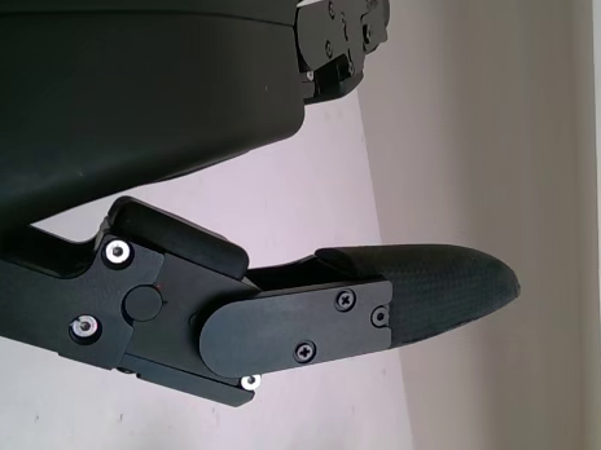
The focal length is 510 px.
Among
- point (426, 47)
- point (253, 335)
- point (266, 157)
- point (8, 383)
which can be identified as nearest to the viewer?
point (253, 335)

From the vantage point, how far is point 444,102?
1.284ft

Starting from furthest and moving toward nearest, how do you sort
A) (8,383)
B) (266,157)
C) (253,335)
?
(266,157), (8,383), (253,335)

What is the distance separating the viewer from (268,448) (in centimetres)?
25.0

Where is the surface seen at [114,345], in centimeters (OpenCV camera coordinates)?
(-2.9, 1.9, 7.7)

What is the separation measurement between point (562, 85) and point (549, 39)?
3.2cm

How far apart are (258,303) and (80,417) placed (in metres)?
0.11

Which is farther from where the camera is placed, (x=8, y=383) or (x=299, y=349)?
(x=8, y=383)

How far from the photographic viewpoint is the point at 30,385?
5.74 inches

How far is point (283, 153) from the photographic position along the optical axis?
0.29 meters

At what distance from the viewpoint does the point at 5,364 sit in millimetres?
140

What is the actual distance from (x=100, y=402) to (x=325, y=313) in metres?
0.12

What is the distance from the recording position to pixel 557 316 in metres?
0.41

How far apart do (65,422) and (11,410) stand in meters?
0.02

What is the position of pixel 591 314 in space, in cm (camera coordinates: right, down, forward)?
(21.5, 6.7, 39.1)

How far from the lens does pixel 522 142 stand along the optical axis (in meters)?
0.38

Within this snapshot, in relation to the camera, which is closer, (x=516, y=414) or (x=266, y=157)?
(x=266, y=157)

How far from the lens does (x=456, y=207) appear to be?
1.354 ft

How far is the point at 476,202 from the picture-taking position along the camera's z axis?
0.41 metres

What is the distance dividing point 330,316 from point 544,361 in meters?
0.40

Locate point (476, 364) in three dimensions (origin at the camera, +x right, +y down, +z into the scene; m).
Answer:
(0.151, 0.121, 0.447)

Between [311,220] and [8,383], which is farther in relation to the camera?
[311,220]

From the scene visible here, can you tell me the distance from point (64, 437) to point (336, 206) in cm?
23.1
